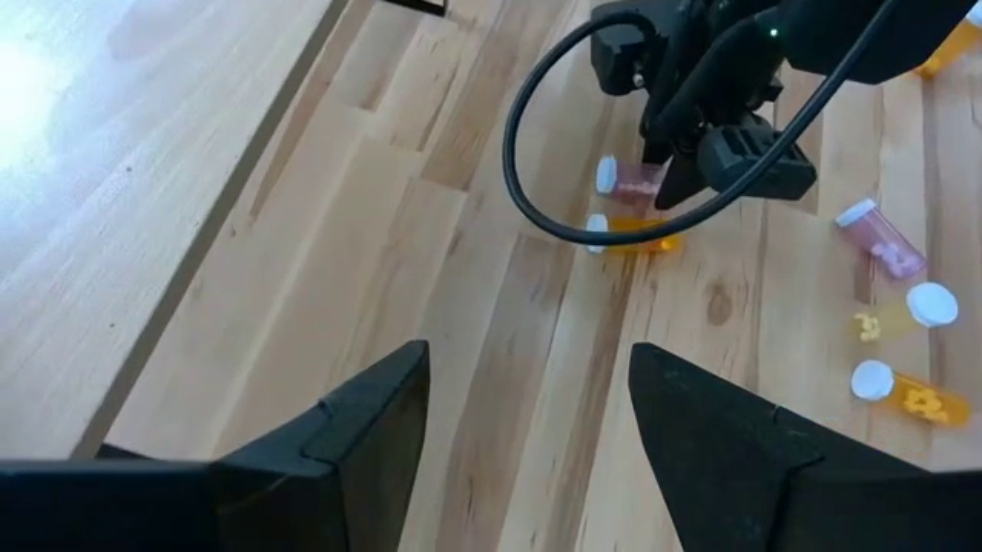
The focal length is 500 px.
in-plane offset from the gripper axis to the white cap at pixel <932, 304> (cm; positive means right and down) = 25.8, 6.2
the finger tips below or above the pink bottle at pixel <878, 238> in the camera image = below
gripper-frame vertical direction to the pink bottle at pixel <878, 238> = down
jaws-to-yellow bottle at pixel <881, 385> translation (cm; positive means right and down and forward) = 24.6, 12.2, 18.7
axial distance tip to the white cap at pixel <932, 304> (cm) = 18.3
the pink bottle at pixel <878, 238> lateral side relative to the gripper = right
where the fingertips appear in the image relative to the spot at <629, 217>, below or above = below
